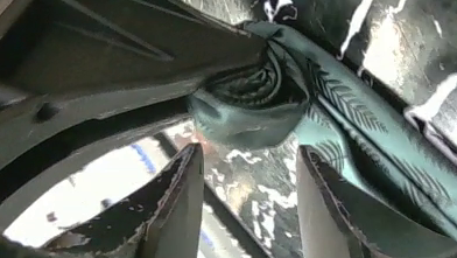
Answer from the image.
1. remaining end effector advance to the fern-patterned green cloth near [304, 93]?
2.7cm
2. How far left/right must the TCP travel to sit in line with the fern-patterned green cloth near [304, 93]?
right 2.1cm
